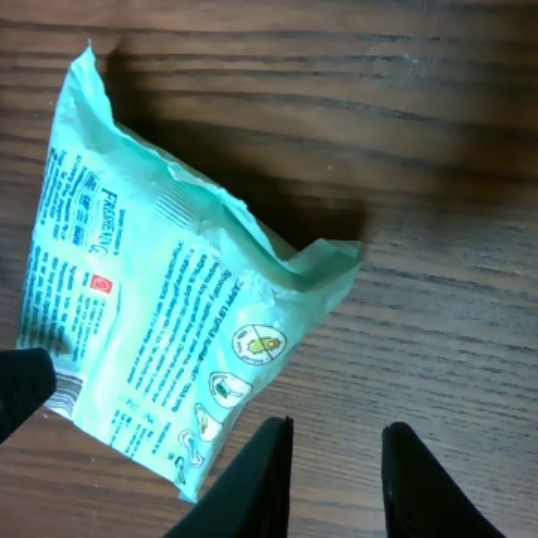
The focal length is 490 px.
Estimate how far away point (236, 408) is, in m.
0.128
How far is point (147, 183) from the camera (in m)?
0.103
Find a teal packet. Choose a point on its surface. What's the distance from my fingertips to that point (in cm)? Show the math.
Where the fingertips would meet: pixel (340, 445), depth: about 9.5 cm
Teal packet: pixel (177, 301), depth: about 11.4 cm
Forward = object depth - fingertip depth = 11.4 - 9.5 = 1.9 cm
Right of the fingertips: about -3.9 cm
Down from the fingertips: about -2.7 cm
Straight-line distance = sqrt(forward^2 + right^2 + down^2) = sqrt(1.9^2 + (-3.9)^2 + (-2.7)^2) = 5.1 cm
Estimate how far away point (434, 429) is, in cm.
14.6
